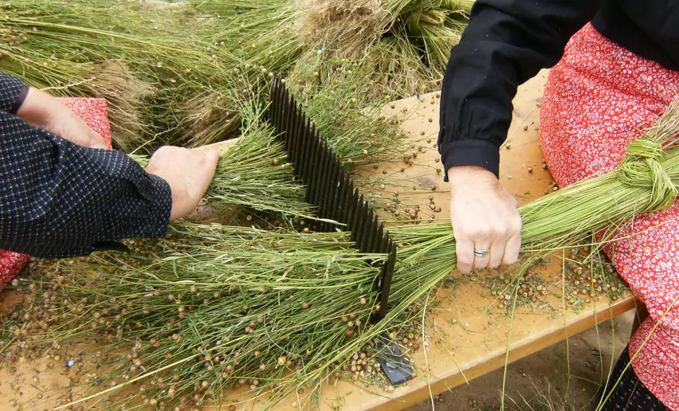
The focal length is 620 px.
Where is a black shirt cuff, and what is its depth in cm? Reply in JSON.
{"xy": [471, 154], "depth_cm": 73.3}
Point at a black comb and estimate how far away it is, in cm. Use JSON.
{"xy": [331, 185], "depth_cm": 81.7}
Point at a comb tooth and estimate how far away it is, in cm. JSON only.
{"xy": [328, 185], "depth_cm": 82.3}
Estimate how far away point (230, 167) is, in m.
0.879
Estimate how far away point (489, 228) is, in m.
0.712
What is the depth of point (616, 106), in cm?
84.4
